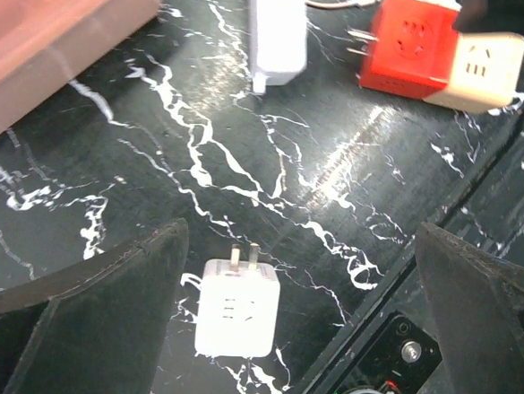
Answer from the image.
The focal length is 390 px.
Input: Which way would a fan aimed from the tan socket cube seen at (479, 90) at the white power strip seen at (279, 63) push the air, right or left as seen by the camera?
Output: Left.
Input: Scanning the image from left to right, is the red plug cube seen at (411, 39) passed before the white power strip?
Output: No.
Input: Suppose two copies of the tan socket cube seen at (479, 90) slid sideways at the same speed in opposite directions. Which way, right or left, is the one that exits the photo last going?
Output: Left.
